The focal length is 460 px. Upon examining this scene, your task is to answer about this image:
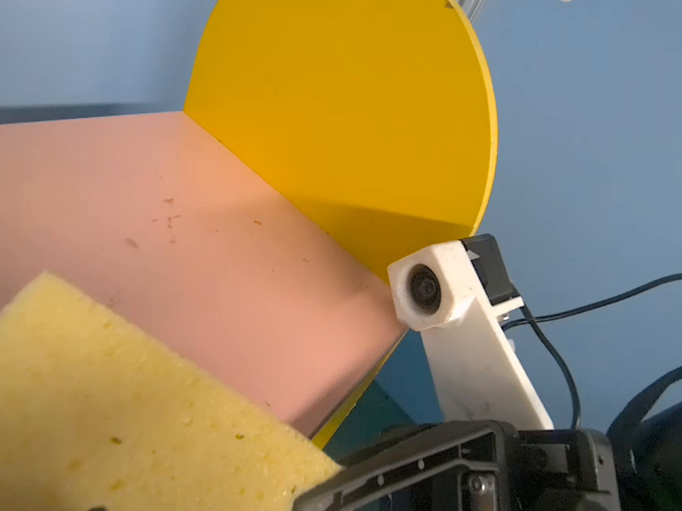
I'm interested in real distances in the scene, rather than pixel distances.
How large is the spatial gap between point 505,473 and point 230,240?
158 mm

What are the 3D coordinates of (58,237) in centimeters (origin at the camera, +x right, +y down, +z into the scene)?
(-11.6, -0.7, 18.7)

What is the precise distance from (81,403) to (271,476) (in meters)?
0.057

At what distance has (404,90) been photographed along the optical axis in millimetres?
233

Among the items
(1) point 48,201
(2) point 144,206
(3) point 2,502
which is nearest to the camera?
(3) point 2,502

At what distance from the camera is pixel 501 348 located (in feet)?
0.623

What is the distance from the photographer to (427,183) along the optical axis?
240 mm

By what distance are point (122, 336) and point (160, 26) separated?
0.863 ft

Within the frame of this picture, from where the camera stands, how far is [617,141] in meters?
0.561

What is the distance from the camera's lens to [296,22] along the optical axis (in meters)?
0.252

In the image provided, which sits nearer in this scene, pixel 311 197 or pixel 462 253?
pixel 462 253

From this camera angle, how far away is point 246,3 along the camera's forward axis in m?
0.262

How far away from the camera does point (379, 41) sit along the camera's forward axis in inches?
9.17

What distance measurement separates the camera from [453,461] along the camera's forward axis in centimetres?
16.0

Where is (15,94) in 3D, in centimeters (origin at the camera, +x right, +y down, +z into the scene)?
(-20.2, -9.3, 28.4)

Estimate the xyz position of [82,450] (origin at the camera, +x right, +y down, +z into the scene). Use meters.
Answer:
(-0.066, 0.047, 0.117)

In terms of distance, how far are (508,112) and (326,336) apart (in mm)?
512

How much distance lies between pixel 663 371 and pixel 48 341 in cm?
68.1

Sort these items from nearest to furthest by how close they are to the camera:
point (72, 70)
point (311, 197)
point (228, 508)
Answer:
point (228, 508) < point (311, 197) < point (72, 70)

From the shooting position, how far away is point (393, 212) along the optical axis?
255 millimetres

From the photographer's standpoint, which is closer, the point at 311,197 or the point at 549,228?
the point at 311,197

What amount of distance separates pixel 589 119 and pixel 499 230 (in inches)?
6.73
